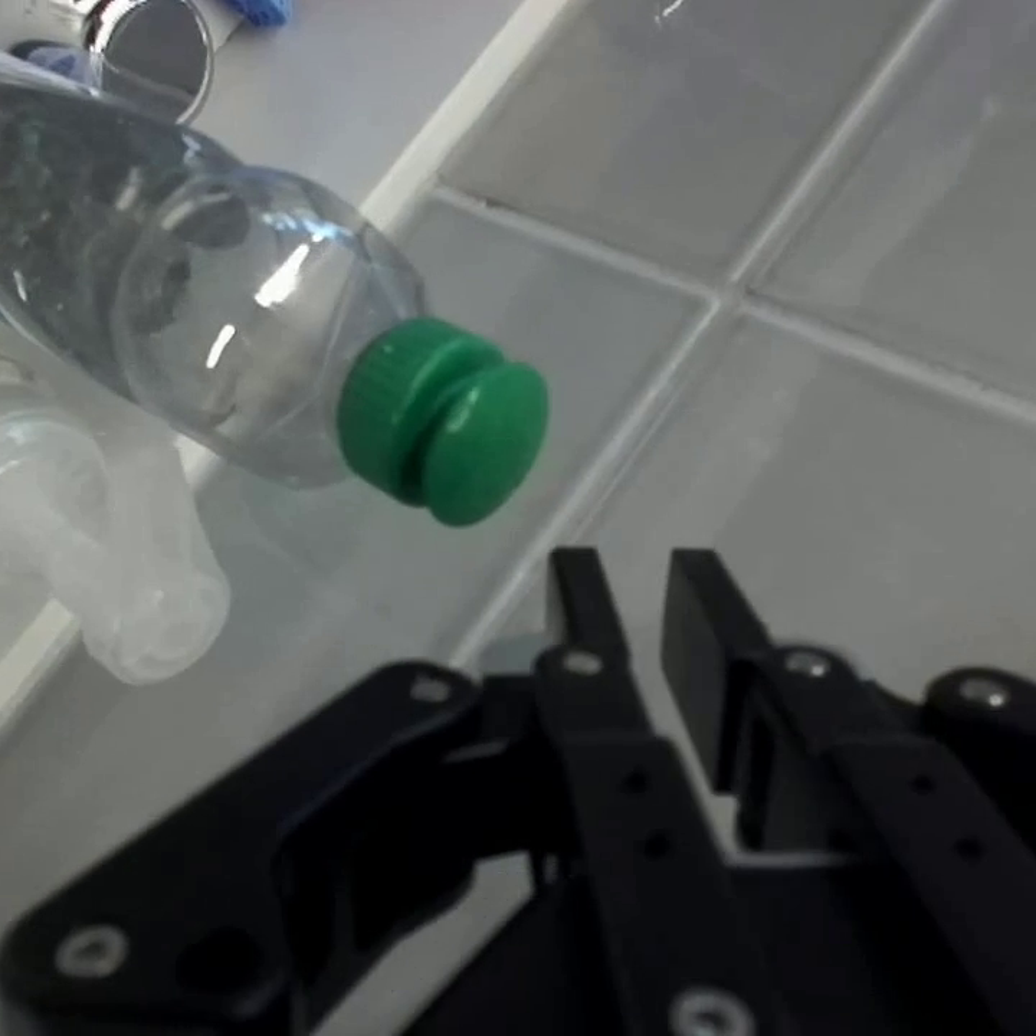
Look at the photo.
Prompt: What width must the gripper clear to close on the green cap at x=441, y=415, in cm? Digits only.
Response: 3.3

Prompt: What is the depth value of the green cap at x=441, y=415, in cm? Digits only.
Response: 16.3

